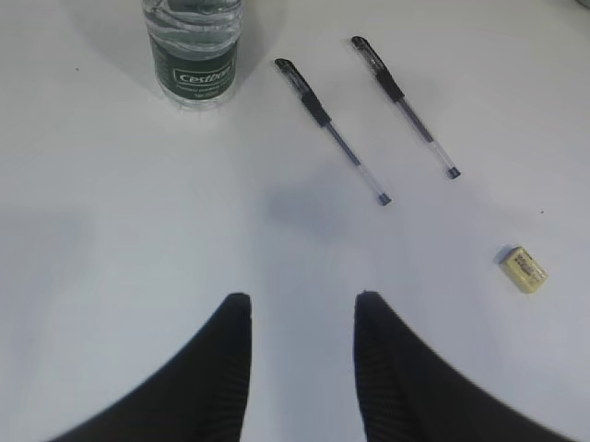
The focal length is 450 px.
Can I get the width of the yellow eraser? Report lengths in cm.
approx. 2.4 centimeters
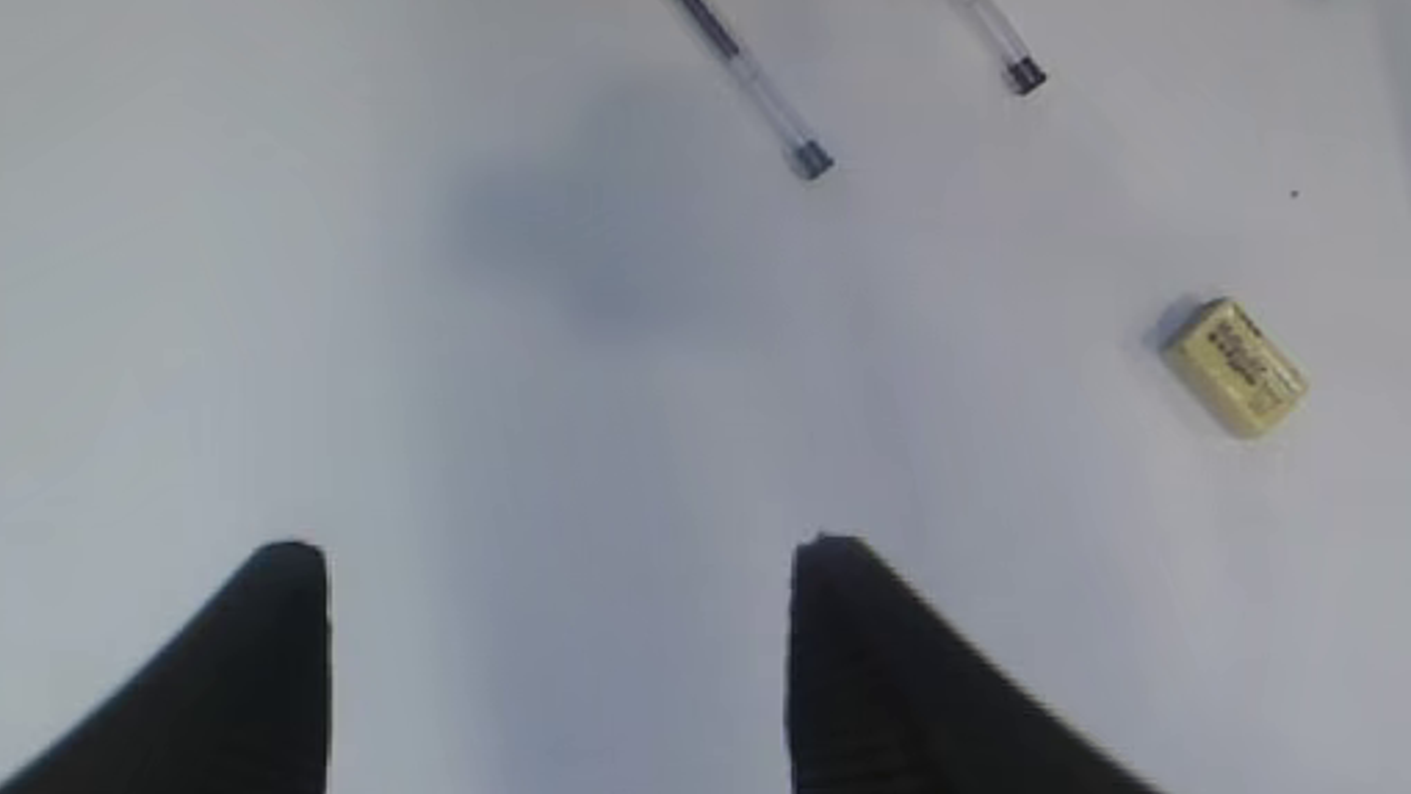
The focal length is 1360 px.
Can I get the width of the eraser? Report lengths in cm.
approx. 2.3 centimeters
